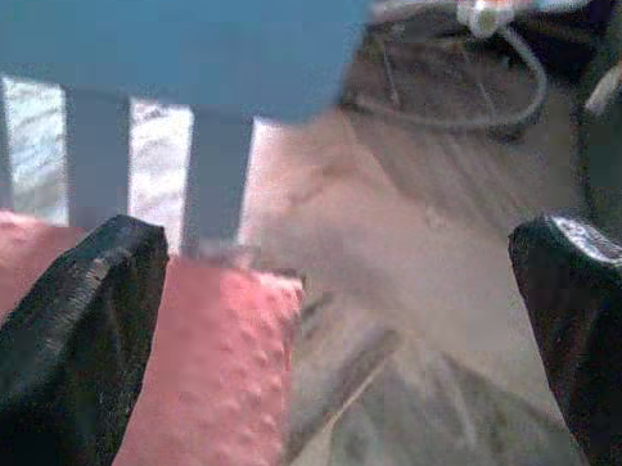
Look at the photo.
Input: Can you tell how far the surface at 433,422 is from the camera (millimetres)? Roughly is fine.
Output: That's 741 mm.
Input: Can you tell how far the surface at 536,303 is from the camera (millimetres)? Roughly is fine.
Output: That's 95 mm.
Input: Can you tell how far the surface at 167,26 is from the camera (millimetres)? Roughly is fine.
Output: That's 311 mm.
Input: Can you tell how far the surface at 17,316 is from the camera (millimetres)? Roughly is fine.
Output: That's 64 mm.
Input: Can you tell how far the surface at 465,383 is from the camera (millimetres)? Roughly is fine.
Output: That's 793 mm.
Input: Can you tell how far the surface at 143,345 is from the camera (millimetres)? Roughly is fine.
Output: That's 93 mm.
Input: Give the depth of the surface at 9,12 relative to the camera. Give it in millimetres. Roughly is fine.
Output: I'd say 302 mm.
